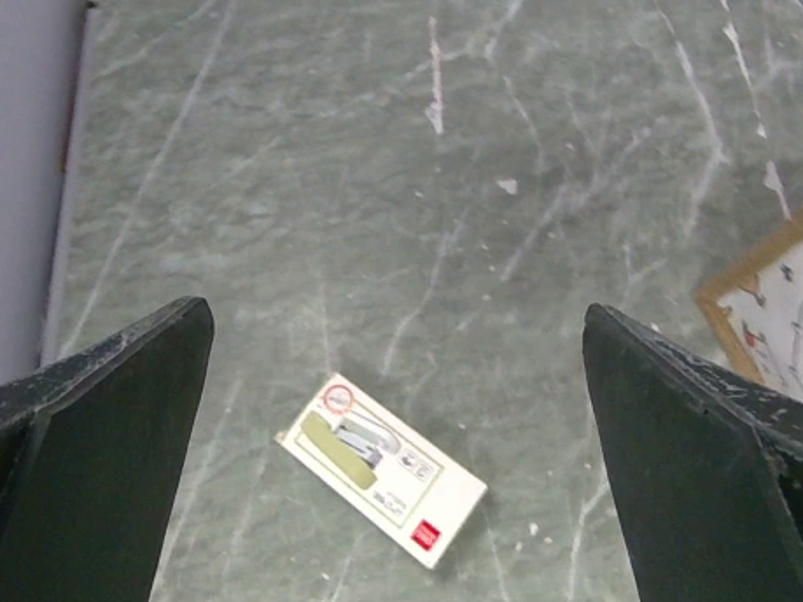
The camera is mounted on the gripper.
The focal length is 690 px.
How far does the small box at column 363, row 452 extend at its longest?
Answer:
10.9 centimeters
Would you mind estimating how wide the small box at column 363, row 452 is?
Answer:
5.2 centimeters
